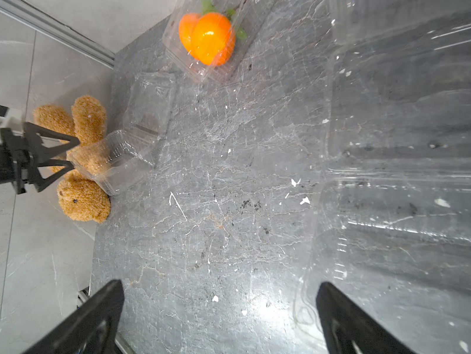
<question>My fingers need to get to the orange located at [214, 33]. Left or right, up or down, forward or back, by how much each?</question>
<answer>0.014m left, 0.130m up and 0.254m forward to get there.</answer>
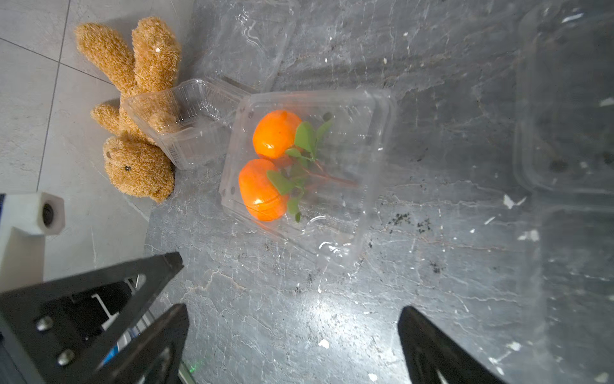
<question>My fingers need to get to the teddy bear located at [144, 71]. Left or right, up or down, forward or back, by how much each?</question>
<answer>0.263m left, 0.097m up and 0.351m forward to get there.</answer>
